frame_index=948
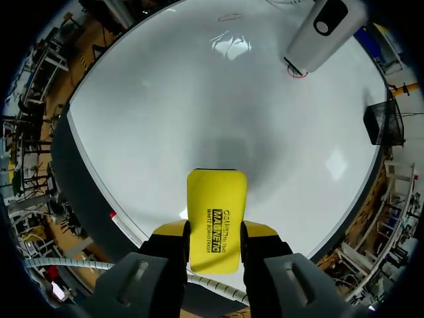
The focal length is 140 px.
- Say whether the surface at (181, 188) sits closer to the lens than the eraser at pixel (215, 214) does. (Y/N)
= N.
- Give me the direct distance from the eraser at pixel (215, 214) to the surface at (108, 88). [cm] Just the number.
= 25.6
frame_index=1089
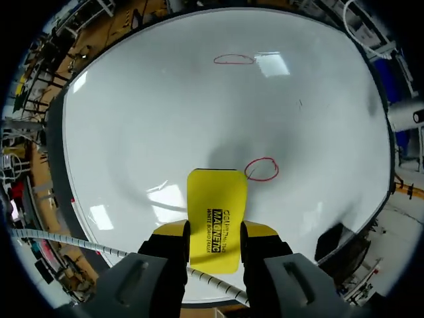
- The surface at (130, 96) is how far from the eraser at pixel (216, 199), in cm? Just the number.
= 18.8
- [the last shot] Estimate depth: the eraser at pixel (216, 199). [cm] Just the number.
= 10.8
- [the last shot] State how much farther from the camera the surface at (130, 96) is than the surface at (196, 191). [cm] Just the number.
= 5.4
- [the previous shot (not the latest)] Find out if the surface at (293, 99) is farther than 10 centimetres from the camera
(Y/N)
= Y.
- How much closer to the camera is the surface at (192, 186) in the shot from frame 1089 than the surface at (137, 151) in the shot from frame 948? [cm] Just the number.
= 5.8
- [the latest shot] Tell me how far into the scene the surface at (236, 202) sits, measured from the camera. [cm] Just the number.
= 10.8
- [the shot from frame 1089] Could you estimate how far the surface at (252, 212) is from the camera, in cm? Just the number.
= 17.6
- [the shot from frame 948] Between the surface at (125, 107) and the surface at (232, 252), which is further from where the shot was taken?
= surface at (125, 107)
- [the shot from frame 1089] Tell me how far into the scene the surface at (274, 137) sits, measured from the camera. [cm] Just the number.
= 16.9
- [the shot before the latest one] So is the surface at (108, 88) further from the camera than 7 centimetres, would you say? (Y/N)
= Y.
